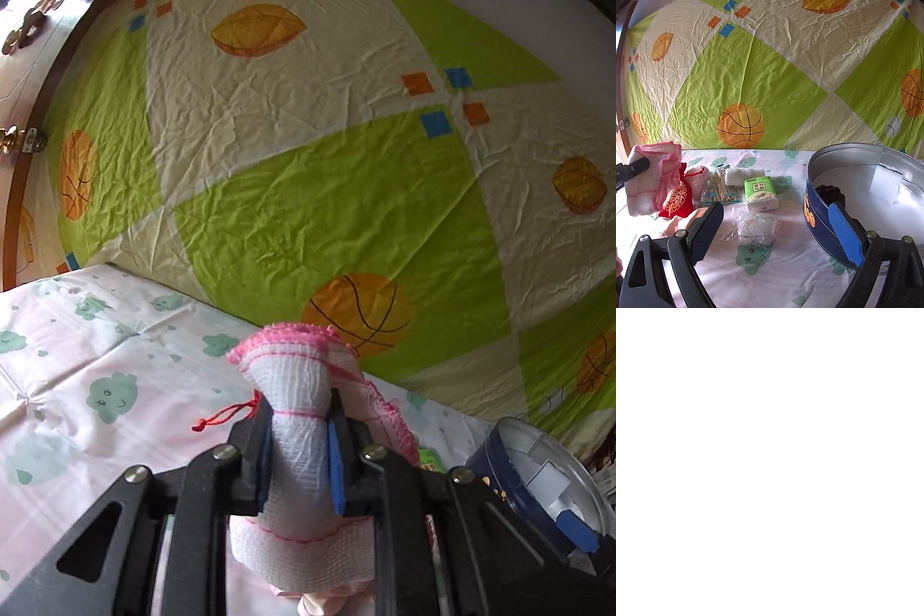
How far back from the lens is the green tissue pack at x=760, y=194? [centimeters] Number only.
22.4
How far is it from the round blue tin at x=821, y=213 over to the cloud-print tablecloth at x=774, y=272? [centimeters] Number only.
8.9
the depth at the cloud-print tablecloth at x=774, y=272? [centimeters] Number only.
12.5
i need the depth for the rolled white towel at x=743, y=176
[centimeters] Number only.
26.9
